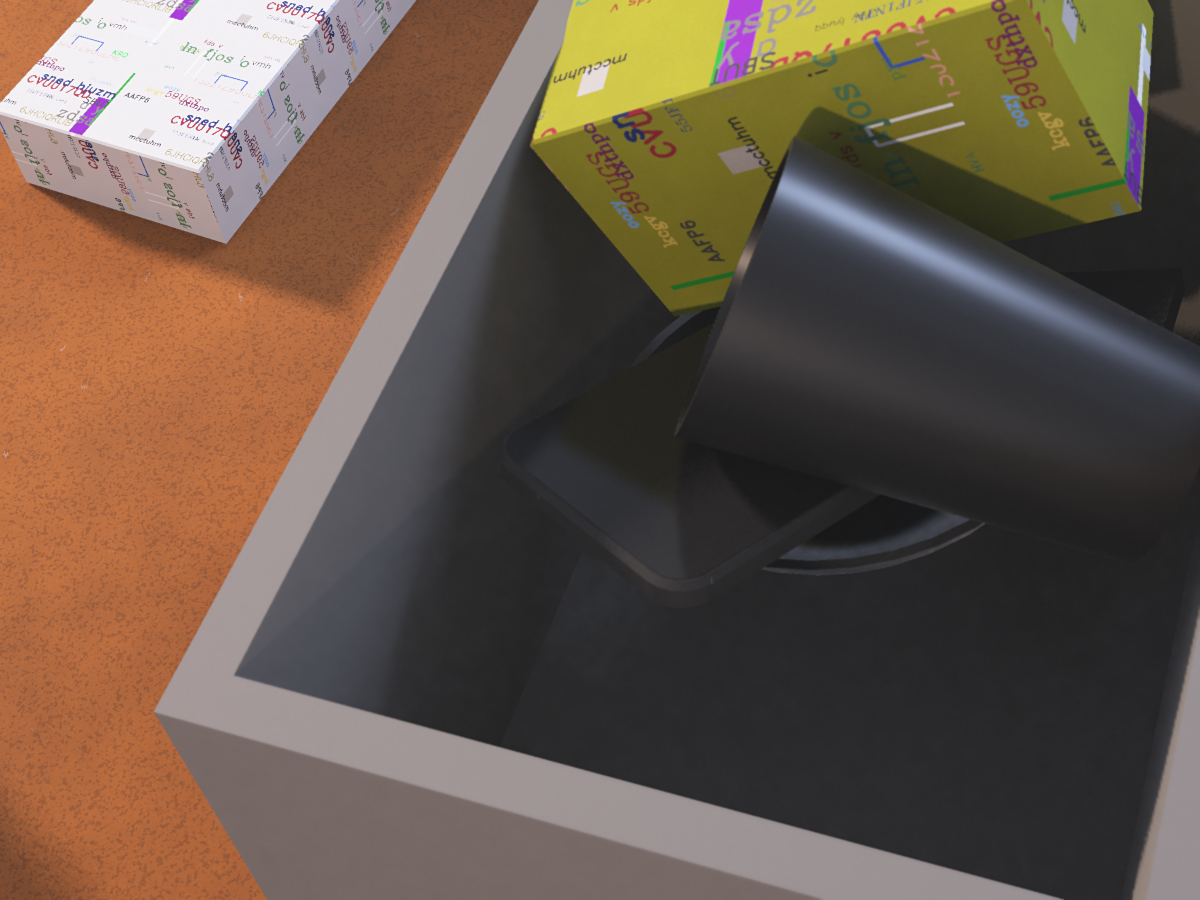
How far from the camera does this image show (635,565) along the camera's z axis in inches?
16.21

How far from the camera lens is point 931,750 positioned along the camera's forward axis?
1.743 ft

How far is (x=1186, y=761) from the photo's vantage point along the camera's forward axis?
340 millimetres

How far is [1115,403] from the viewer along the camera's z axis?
39.4 cm

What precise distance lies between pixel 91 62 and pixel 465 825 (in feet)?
1.415

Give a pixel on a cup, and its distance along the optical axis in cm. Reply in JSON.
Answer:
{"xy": [943, 369], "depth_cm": 39.0}

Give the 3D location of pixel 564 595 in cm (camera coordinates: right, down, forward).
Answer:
(-1.1, 4.4, 57.6)

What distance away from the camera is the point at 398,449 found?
429 millimetres

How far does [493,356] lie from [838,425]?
0.112 meters

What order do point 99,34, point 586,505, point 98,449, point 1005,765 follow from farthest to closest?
1. point 99,34
2. point 98,449
3. point 1005,765
4. point 586,505

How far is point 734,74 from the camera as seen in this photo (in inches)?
16.88

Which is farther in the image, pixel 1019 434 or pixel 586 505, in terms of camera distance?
pixel 586 505

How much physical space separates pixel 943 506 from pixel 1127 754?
150 millimetres

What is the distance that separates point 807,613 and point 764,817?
0.221 feet

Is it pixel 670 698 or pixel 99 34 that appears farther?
pixel 99 34

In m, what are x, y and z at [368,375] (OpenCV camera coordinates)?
(-0.051, -0.016, 0.417)

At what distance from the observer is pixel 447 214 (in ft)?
1.457

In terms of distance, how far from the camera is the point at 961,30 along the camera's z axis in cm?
40.1
